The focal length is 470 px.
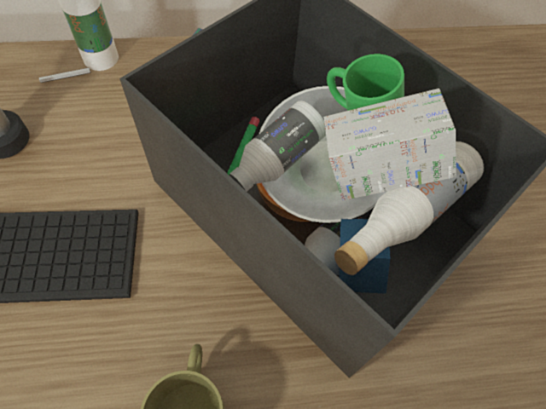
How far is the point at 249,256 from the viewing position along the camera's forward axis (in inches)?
23.34

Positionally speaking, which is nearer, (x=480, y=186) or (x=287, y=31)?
(x=480, y=186)

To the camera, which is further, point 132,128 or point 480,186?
point 132,128

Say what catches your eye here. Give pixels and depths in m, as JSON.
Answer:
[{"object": "box", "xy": [392, 145], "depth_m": 0.471}, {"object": "bottle", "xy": [409, 211], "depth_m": 0.499}, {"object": "mug", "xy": [184, 388], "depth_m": 0.582}]

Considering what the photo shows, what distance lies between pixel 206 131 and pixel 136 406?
0.394 meters

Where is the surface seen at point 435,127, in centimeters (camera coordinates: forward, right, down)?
(46.4, 16.1, -7.6)

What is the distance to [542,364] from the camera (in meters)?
0.616

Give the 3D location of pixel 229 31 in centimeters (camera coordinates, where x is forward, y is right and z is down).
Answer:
(61.0, -5.6, -22.4)

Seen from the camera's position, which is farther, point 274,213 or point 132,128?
point 132,128

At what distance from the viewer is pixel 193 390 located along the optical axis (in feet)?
1.907

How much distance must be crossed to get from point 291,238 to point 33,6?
846 mm

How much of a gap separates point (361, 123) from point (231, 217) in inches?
7.07

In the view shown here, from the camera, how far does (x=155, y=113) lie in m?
0.517

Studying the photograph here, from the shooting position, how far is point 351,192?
525 mm

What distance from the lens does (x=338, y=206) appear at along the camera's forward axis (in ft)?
2.096

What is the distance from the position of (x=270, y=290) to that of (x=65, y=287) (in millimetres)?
268

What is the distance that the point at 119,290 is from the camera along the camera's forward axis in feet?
2.061

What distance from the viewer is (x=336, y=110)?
66.2 centimetres
